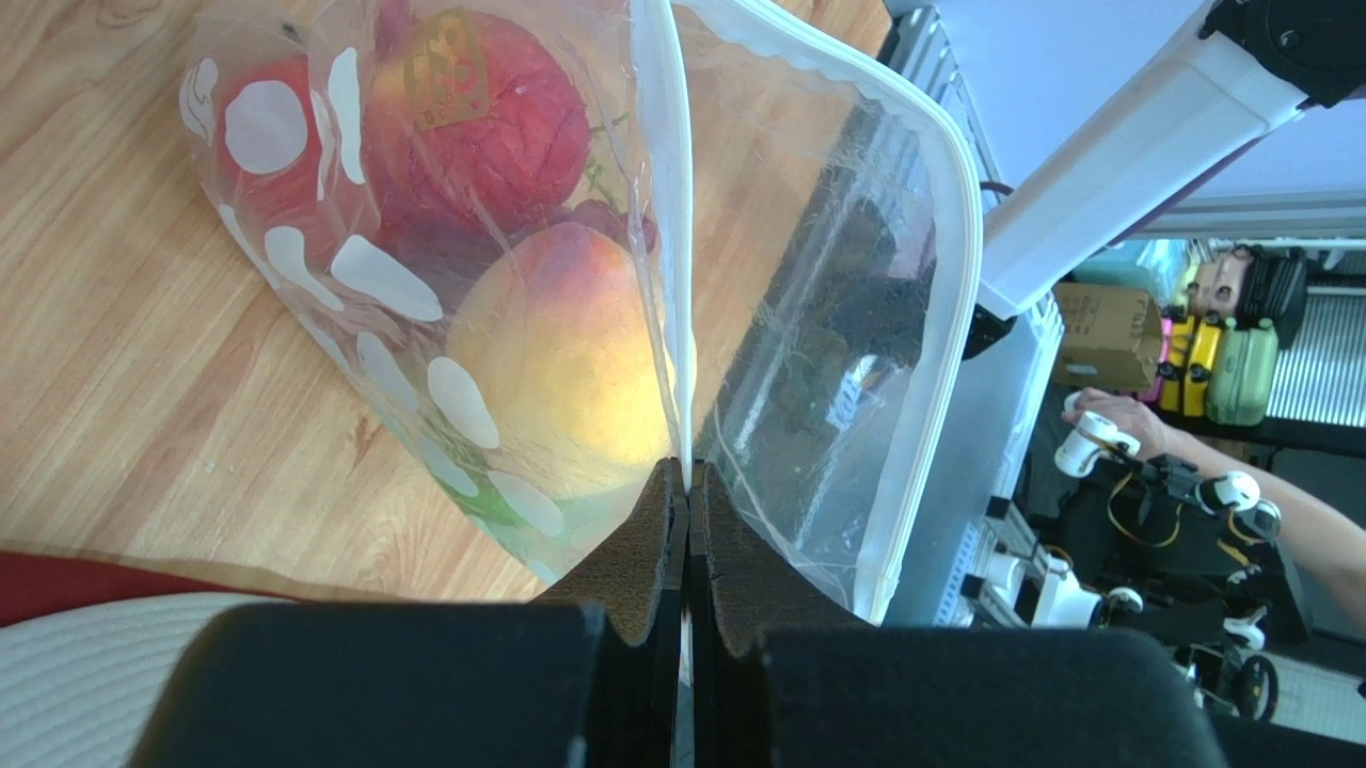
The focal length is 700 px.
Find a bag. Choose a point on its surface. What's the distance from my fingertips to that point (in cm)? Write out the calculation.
Where the fingertips would meet: pixel (689, 479), depth: about 14.9 cm
Bag: pixel (1244, 364), depth: about 346.7 cm
Forward = object depth - fingertip depth = 346.7 - 14.9 = 331.8 cm
Right of the fingertips: about 279.5 cm
Down from the fingertips: about -15.3 cm
Straight-line distance = sqrt(forward^2 + right^2 + down^2) = sqrt(331.8^2 + 279.5^2 + (-15.3)^2) = 434.1 cm
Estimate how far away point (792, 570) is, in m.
0.089
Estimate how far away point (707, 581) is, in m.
0.085
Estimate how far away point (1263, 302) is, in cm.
354.5
